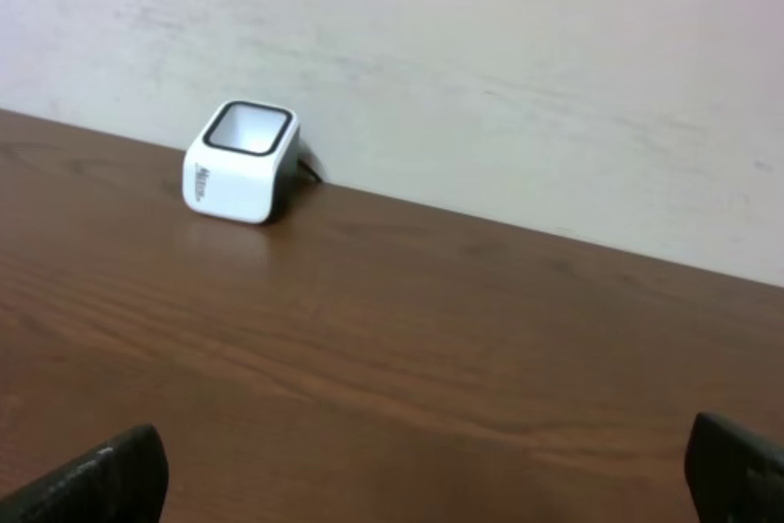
Operator: How much further along its pointing direction must the tool tip go to reach the level of the small white scanner? No need to be exact. Tell me briefly.
Robot: Looks like 414 mm.
Operator: In the left-right direction, how far is the small white scanner from the fingers? No need to be exact. Tell me briefly.
Robot: Should be 169 mm to the left.
